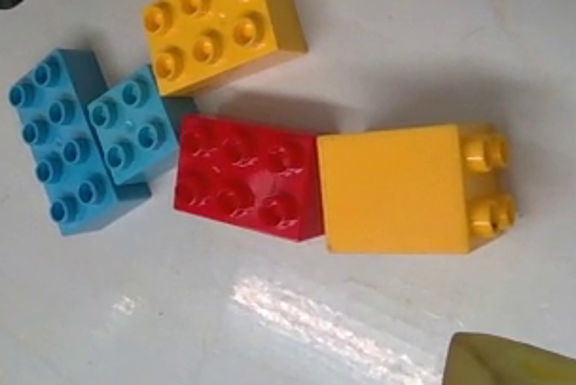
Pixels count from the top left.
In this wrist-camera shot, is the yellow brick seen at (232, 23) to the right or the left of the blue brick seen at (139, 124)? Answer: right
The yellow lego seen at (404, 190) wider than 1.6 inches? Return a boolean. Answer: False
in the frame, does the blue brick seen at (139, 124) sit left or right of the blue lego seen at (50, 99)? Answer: right
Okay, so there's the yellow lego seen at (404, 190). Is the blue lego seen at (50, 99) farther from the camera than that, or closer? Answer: farther
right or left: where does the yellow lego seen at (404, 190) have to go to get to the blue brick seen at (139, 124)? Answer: left
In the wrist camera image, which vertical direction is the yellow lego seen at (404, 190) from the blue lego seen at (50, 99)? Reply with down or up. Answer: down
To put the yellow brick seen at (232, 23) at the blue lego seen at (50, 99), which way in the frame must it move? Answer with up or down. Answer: down
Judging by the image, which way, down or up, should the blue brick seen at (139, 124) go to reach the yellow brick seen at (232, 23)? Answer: up
